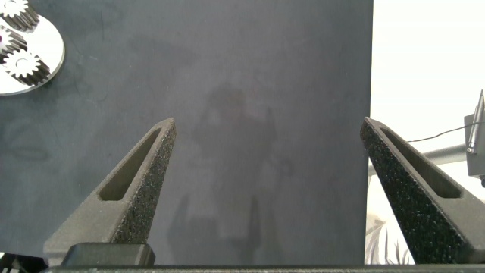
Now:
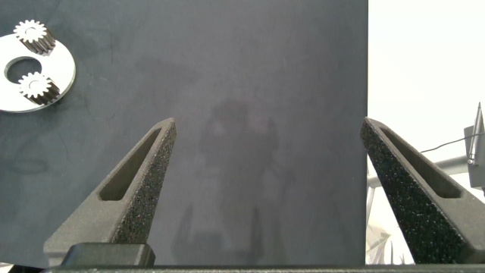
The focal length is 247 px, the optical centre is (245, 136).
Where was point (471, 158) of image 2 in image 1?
[470, 146]
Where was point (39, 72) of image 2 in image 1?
[26, 50]
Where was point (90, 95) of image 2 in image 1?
[80, 75]
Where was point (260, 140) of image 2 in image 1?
[259, 126]
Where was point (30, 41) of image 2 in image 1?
[11, 15]
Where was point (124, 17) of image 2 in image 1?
out of view
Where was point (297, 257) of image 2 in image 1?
[296, 245]
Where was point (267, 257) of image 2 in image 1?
[265, 244]
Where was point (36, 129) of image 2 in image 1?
[22, 110]
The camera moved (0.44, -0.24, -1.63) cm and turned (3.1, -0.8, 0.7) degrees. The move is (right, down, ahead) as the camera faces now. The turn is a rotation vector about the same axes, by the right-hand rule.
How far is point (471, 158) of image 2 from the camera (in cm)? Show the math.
Match in image 1: (470, 146)
Lens distortion: small
Without the rotation = (470, 146) rotated by (-3.1, 0.8, -0.7) degrees = (477, 157)
Parallax in x = 477 − 471 = 6 px, too small to triangulate
Depth by eye ≈ 66.8 cm
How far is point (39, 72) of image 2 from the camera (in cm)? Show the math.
Match in image 1: (26, 50)
Lens distortion: small
Without the rotation = (26, 50) rotated by (-3.1, 0.8, -0.7) degrees = (35, 68)
Parallax in x = 35 − 39 = -4 px, too small to triangulate
Depth by eye ≈ 38.9 cm
